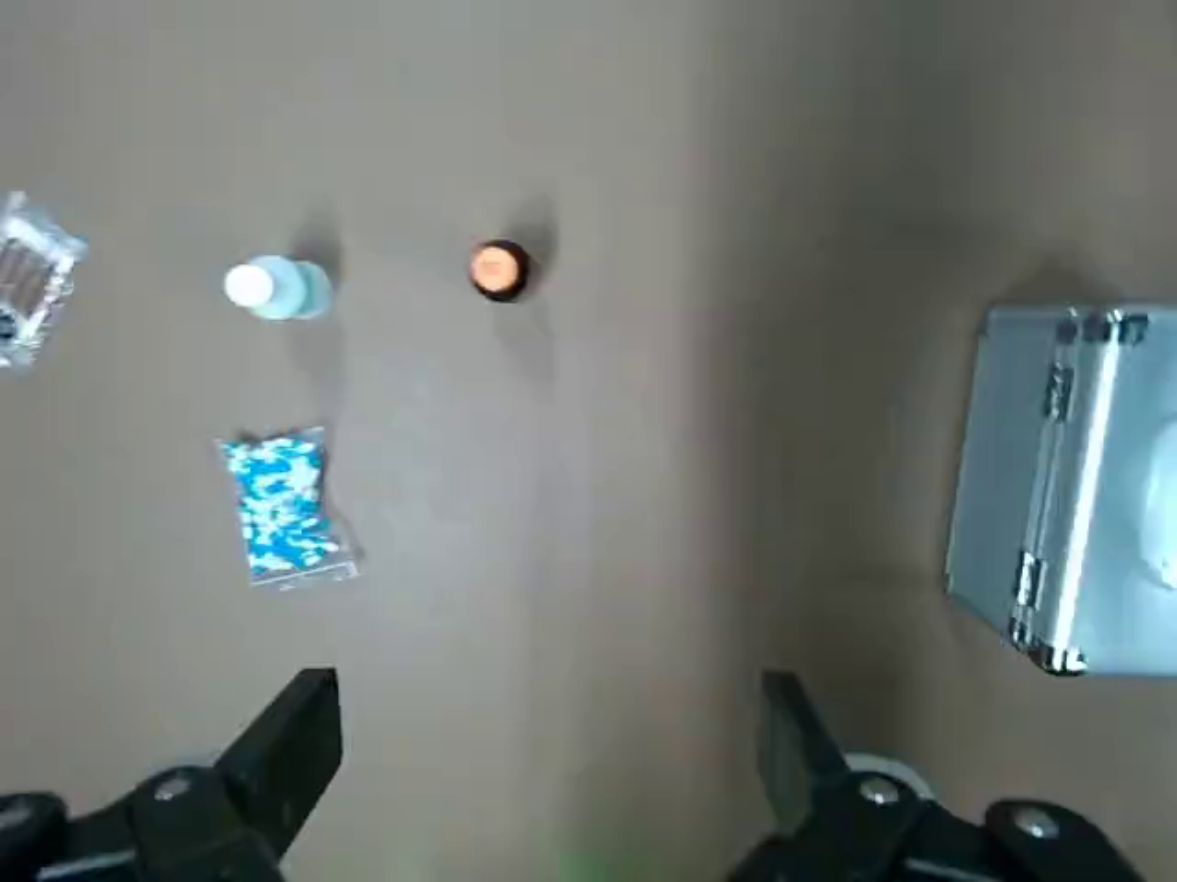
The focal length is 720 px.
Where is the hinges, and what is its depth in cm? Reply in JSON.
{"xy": [1058, 394], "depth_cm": 48.2}
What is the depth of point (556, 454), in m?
0.610
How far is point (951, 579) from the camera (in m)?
0.618
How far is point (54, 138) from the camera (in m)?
0.563
